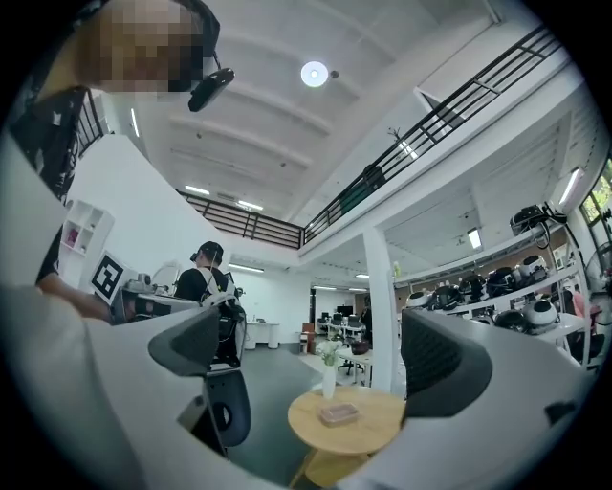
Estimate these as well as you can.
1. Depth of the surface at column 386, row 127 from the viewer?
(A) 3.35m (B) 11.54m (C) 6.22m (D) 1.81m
A
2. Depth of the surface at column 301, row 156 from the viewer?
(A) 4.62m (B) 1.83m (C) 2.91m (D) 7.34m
A
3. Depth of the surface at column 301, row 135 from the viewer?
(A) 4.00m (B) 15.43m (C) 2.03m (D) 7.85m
A
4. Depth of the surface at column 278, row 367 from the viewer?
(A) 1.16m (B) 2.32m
B
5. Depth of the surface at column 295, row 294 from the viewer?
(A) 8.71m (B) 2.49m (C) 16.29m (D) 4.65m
D
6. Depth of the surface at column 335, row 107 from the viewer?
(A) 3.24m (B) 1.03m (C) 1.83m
A
